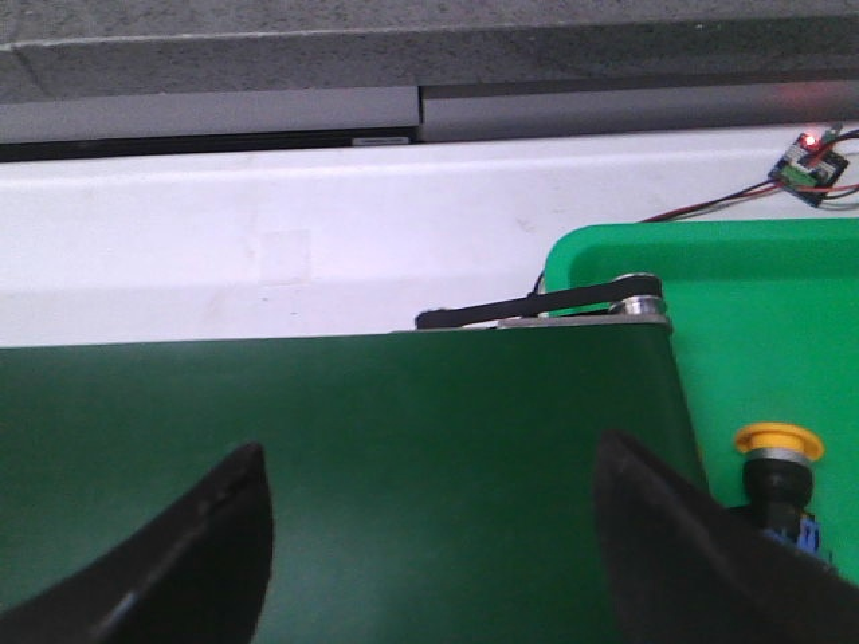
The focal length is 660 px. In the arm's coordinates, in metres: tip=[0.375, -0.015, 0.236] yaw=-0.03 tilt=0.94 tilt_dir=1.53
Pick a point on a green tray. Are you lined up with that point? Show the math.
Green tray: at (761, 294)
Spot straight below the gripper: (438, 621)
Offset right in the picture ~ 0.191 m
Offset up in the picture ~ 0.176 m
Picture right, in the arm's axes = (cos(yaw), sin(yaw)) = (cos(-0.03), sin(-0.03)) = (1.000, -0.030)
Picture up, in the arm's axes = (-sin(yaw), cos(yaw)) = (0.030, 1.000)
Move = offset right * picture right + offset up * picture up = 0.191 * (1.000, -0.030) + 0.176 * (0.030, 1.000) = (0.196, 0.170) m
Target = tip + move = (0.375, -0.015) + (0.196, 0.170) = (0.571, 0.155) m
Length of the move = sqrt(0.196**2 + 0.170**2) = 0.259 m
Lined up (within 0.02 m)? 0.259 >= 0.02, so no
